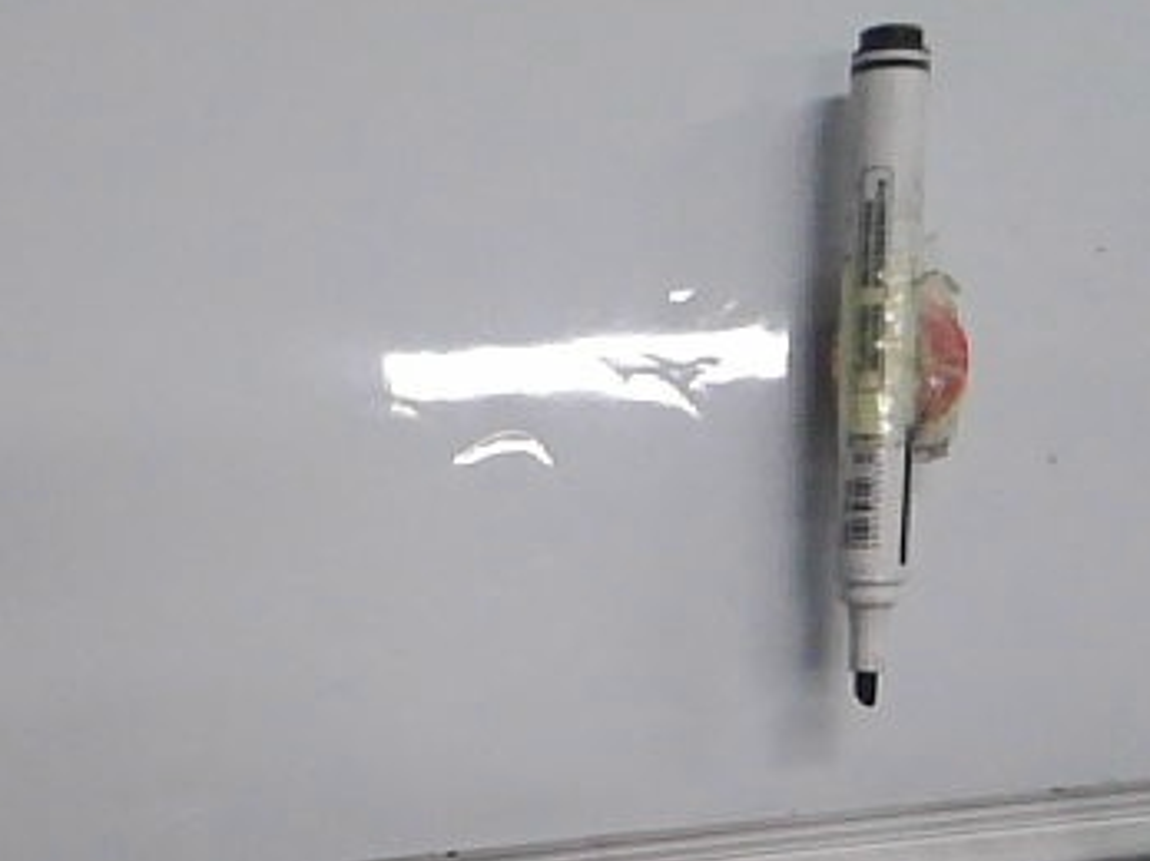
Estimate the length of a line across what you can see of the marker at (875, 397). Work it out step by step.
Real size: about 13.5 cm
Edge pixels: (864, 703), (890, 25)
Apparent size = sqrt((890 - 864)^2 + (703 - 25)^2) = 678 px
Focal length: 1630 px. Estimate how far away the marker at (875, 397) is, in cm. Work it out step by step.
Distance from the camera = focal length * real size / apparent size = 1630 * 13.5 / 678 = 32.5 cm
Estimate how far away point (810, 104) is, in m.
0.343
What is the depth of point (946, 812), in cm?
36.5
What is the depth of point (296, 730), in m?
0.348
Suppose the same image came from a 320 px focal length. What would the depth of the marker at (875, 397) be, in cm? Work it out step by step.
Distance from the camera = focal length * real size / apparent size = 320 * 13.5 / 678 = 6.4 cm
